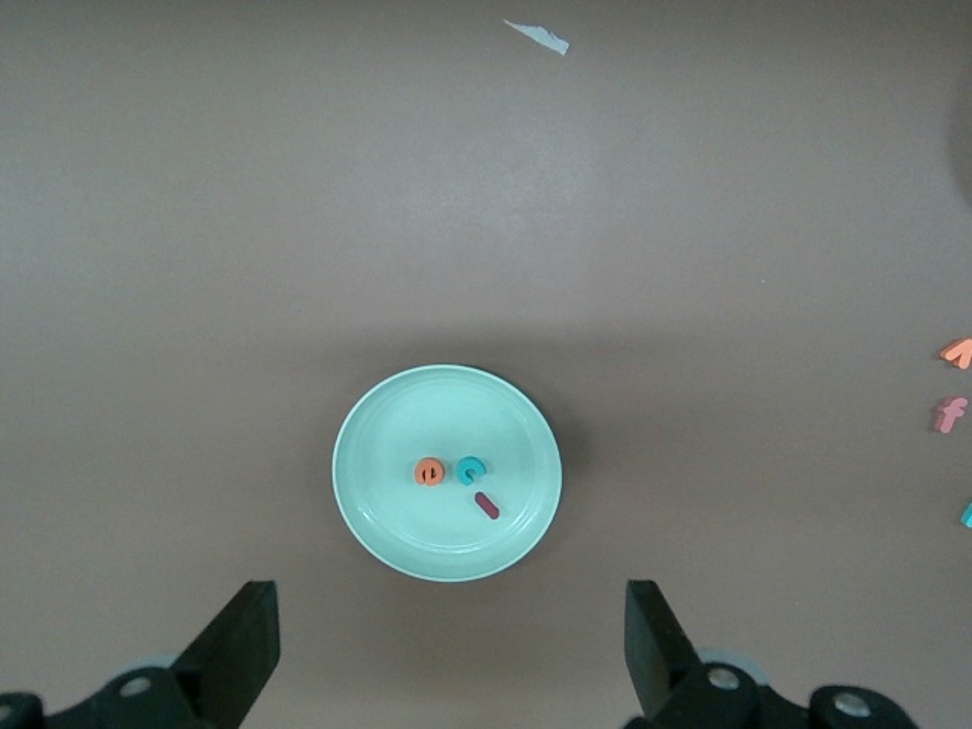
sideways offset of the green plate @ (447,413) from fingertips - Left: 3 cm.
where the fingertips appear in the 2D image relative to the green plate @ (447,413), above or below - Below.
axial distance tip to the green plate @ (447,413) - 35 cm.
